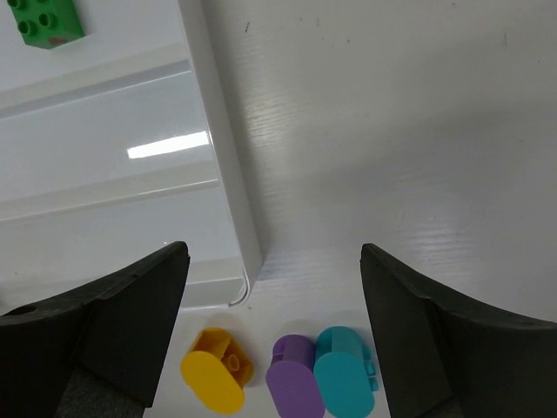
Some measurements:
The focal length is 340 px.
Q: Which way should I jog the tool to line it up with the small green lego, left or right?
A: left
Q: How far does the arm still need to advance before the fingertips are even with the small green lego in cm? Just the number.
A: 14.5
